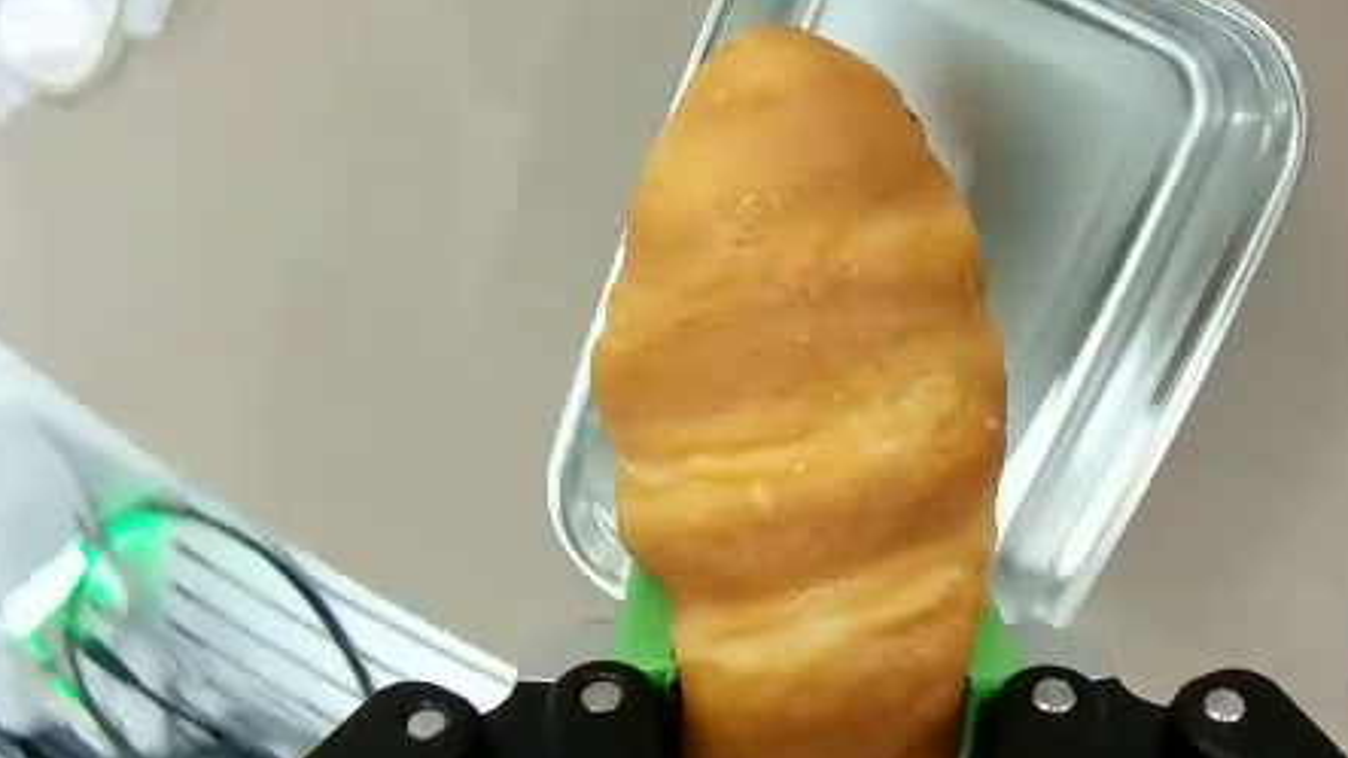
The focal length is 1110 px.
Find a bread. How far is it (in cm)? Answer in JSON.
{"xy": [798, 360], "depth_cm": 10.5}
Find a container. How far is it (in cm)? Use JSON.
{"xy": [1109, 105], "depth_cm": 26.9}
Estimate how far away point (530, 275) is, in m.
0.31
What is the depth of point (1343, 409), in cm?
28.3
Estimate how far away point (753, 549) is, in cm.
10.5
